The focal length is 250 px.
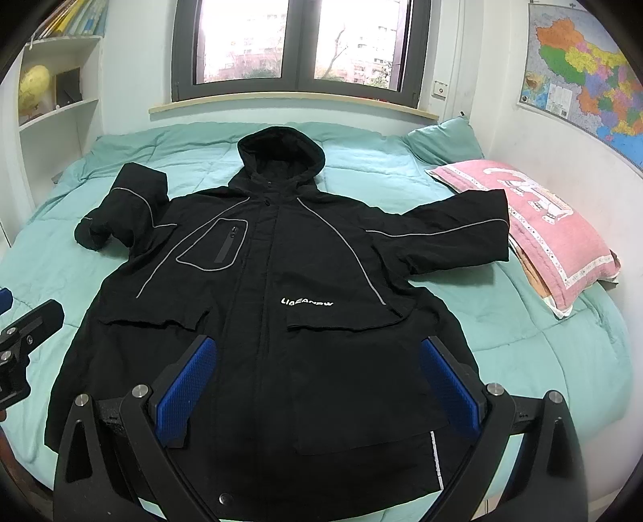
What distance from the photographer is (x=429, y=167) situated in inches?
36.09

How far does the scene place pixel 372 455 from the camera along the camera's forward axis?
0.642 feet

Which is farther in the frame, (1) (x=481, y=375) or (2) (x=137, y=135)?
(2) (x=137, y=135)

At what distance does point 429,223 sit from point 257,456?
1.679 feet

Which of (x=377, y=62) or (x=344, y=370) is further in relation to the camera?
(x=377, y=62)

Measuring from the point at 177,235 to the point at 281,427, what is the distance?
16.24 inches

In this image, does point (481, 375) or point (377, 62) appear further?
point (377, 62)

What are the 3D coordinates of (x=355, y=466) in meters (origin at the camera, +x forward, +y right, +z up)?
(0.186, 0.035, -0.195)

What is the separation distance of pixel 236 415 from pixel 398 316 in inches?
9.45

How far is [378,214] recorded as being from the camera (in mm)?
572

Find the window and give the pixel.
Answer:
(293, 44)

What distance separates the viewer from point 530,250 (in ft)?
1.54

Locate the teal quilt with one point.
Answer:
(543, 341)

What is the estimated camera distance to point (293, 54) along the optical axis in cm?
83.9

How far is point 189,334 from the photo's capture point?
28.9 cm

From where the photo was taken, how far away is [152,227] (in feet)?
1.38

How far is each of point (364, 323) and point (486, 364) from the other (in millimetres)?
207

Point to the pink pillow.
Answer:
(543,225)

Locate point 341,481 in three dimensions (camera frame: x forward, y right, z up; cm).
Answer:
(17.4, 2.1, -20.5)

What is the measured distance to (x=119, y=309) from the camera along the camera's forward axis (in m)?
0.29
